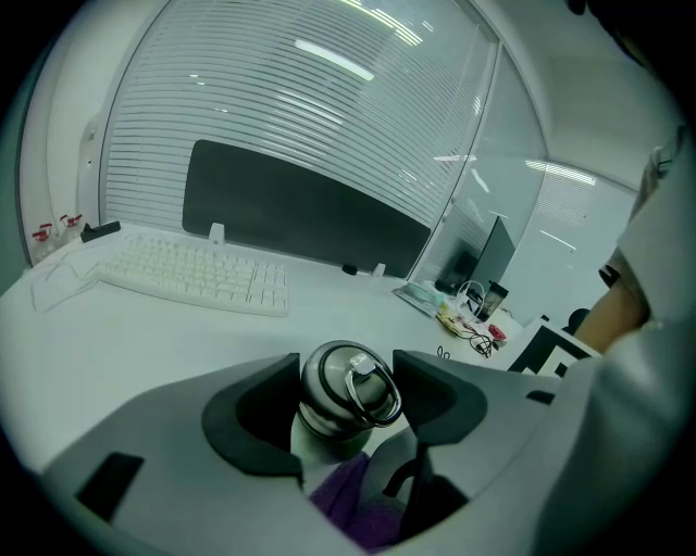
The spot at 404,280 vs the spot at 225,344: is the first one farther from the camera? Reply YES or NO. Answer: YES
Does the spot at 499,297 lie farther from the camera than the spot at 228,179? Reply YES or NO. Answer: YES
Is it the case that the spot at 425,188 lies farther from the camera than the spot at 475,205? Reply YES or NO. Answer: NO
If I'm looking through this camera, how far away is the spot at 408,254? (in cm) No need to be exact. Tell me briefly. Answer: Close to 64 cm.
